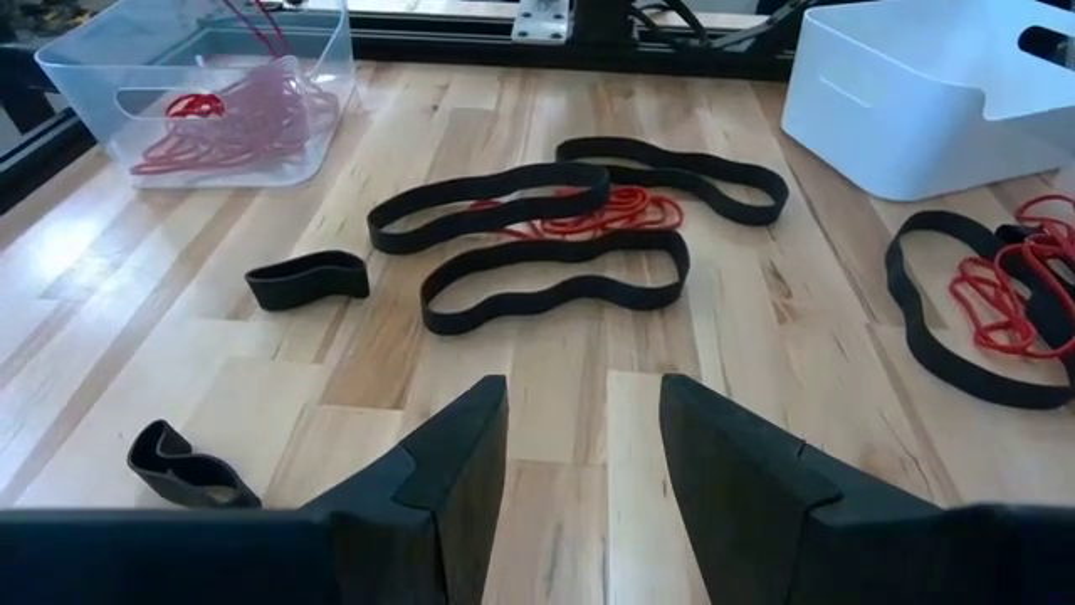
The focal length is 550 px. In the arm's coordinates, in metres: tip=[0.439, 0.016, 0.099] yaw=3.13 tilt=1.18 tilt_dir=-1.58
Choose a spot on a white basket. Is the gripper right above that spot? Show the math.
White basket: at (928, 108)
Where the gripper would land: (570, 599)
Error right in the picture ≈ 0.210 m
Error up in the picture ≈ 0.235 m
Picture right, in the arm's axes = (cos(yaw), sin(yaw)) = (cos(3.13), sin(3.13)) = (-1.000, 0.012)
Picture up, in the arm's axes = (-sin(yaw), cos(yaw)) = (-0.012, -1.000)
Move = error right × picture right + error up × picture up = 0.210 × (-1.000, 0.012) + 0.235 × (-0.012, -1.000) = (-0.213, -0.232) m
Goal = tip + move = (0.439, 0.016) + (-0.213, -0.232) = (0.226, -0.216) m
Length of the move = √((-0.213)² + (-0.232)²) = 0.315 m
Lined up (within 0.02 m)? 0.315 ≥ 0.02, so no
